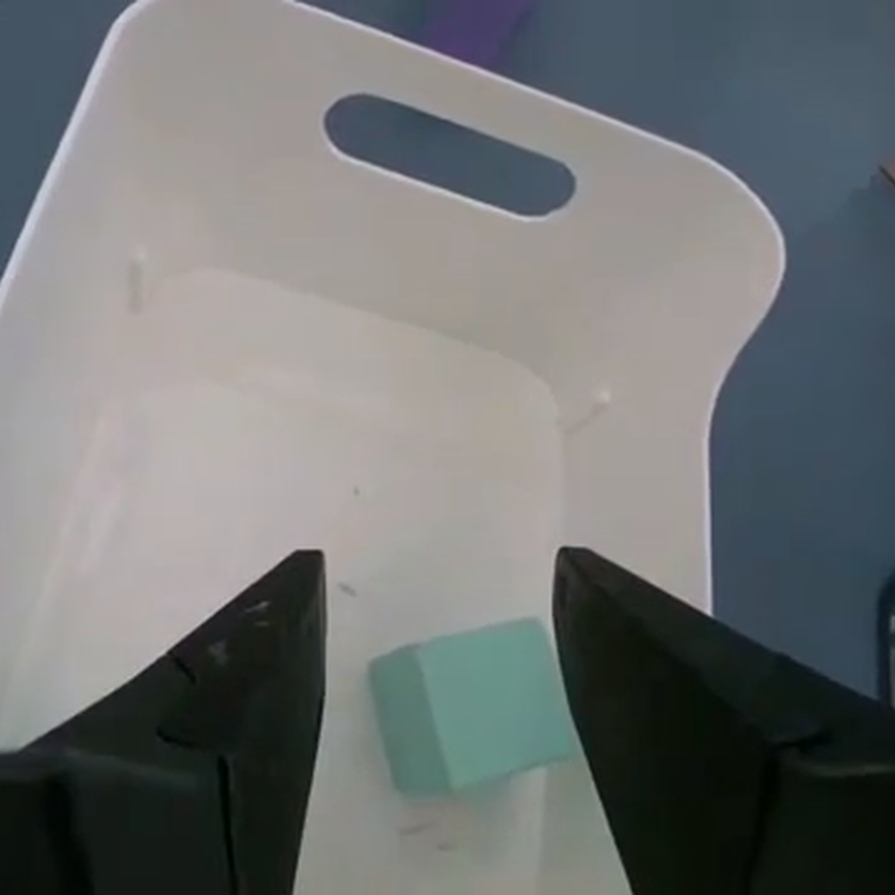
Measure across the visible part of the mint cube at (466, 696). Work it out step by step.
Real size: about 2.9 cm
Edge pixels: (450, 635), (490, 781)
Size in the image = sqrt((490 - 450)^2 + (781 - 635)^2) = 151 px
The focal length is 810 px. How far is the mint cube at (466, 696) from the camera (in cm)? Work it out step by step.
Distance from the camera = focal length * real size / size in the image = 810 * 2.9 / 151 = 15.6 cm
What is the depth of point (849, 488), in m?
0.253
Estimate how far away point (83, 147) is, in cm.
13.2
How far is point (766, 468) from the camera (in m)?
0.247
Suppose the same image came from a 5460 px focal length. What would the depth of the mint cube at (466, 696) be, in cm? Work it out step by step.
Distance from the camera = focal length * real size / size in the image = 5460 * 2.9 / 151 = 104.9 cm
